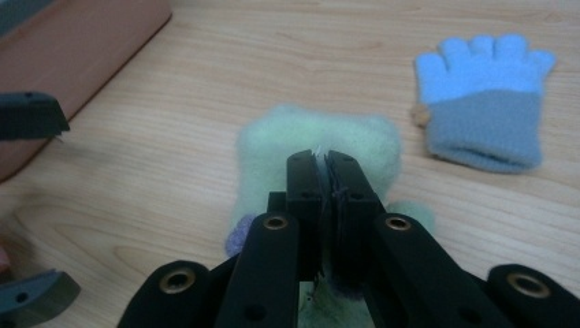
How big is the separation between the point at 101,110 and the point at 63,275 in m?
0.187

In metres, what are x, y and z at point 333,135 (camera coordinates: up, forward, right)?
(0.009, 0.098, 0.014)

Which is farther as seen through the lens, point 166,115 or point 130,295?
point 166,115

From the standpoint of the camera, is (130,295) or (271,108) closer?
(130,295)

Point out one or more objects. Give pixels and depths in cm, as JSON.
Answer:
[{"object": "pale green fabric", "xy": [322, 146], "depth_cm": 9.7}]

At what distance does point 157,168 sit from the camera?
208mm

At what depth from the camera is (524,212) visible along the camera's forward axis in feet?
0.523

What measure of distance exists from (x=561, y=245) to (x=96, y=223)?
263 mm

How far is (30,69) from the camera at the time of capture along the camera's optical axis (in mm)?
209

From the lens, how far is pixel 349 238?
74 millimetres

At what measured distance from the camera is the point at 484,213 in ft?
0.530

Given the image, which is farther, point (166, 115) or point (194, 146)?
point (166, 115)

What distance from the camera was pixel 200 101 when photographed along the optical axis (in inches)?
9.53

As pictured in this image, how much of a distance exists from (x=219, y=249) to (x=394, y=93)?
0.538 feet

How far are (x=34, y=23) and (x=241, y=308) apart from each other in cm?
25.9

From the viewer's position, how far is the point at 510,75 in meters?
0.201

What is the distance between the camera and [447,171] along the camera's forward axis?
179 millimetres

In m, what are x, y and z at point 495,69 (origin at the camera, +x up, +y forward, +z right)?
(0.066, 0.207, 0.145)
